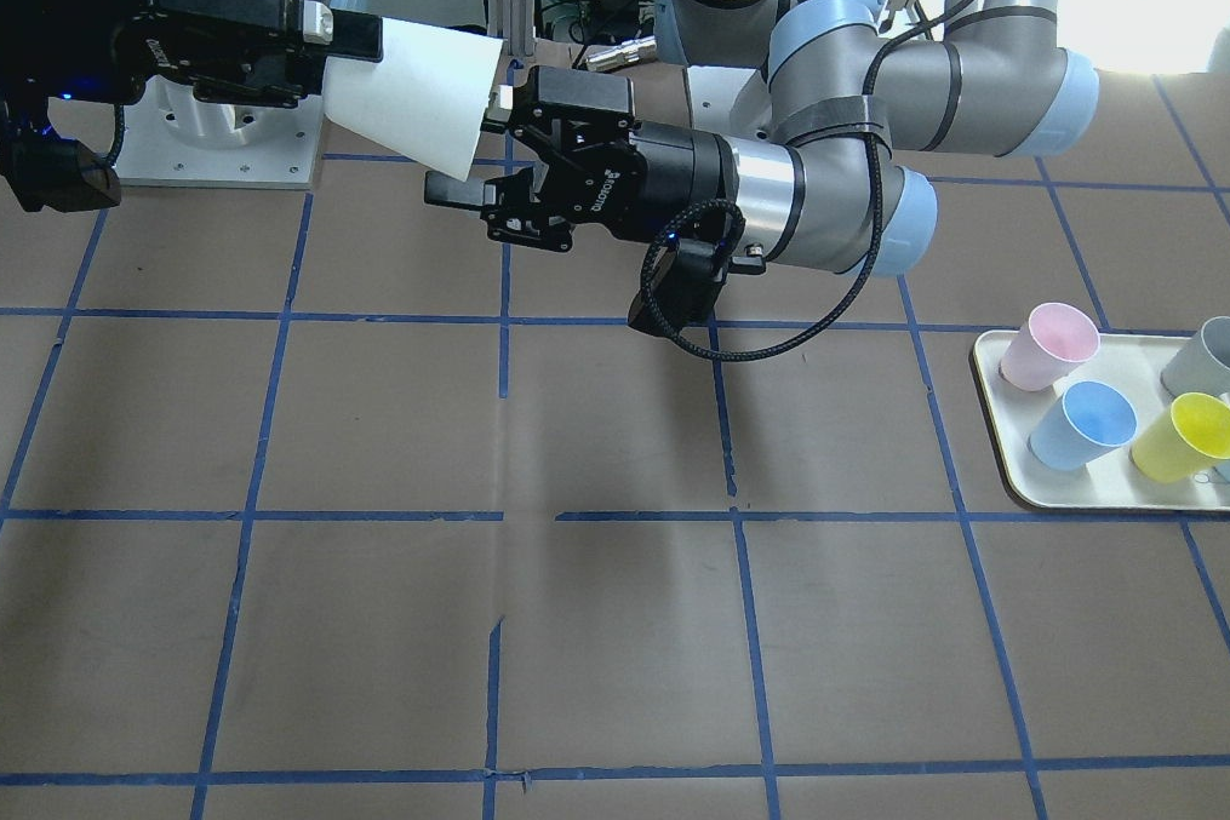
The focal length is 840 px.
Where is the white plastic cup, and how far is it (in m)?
(427, 96), 0.439 m
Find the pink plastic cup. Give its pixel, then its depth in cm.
(1056, 339), 93.9 cm
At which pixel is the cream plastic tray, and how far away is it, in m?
(1080, 417), 0.895 m
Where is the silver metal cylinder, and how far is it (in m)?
(629, 52), 1.177 m
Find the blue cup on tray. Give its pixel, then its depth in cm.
(1091, 420), 89.5 cm
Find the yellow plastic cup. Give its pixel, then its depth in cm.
(1199, 433), 88.4 cm
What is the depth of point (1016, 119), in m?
0.580
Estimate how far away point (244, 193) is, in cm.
104.4
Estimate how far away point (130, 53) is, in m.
0.418
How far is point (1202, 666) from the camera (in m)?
0.813
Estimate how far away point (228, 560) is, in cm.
81.8
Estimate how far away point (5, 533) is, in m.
0.819
